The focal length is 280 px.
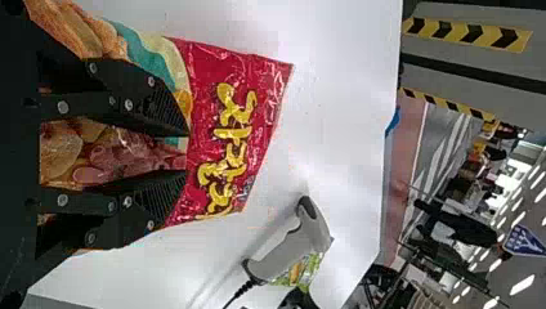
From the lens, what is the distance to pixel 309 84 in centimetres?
37.7

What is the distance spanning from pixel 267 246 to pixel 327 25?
0.361 m

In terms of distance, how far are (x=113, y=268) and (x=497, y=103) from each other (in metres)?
2.594

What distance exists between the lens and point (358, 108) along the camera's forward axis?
512 mm

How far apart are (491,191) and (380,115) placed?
11.752 m

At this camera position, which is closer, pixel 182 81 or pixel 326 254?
pixel 182 81

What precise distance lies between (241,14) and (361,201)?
2.552ft

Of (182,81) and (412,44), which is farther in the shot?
(412,44)

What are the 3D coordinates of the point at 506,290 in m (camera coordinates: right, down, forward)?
(5.237, 3.083, 6.215)

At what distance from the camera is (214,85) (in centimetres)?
24.9

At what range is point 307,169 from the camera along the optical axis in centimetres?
47.1

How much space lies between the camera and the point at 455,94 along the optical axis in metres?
2.239

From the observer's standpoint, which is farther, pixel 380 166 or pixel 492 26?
pixel 492 26

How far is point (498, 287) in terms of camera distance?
628.8 cm

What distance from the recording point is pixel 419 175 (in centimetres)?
544.7

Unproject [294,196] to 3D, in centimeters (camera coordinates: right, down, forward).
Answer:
(3.6, 7.4, 48.0)

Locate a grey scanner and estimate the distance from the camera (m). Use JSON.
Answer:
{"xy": [292, 247], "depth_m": 0.455}

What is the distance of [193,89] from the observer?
237mm
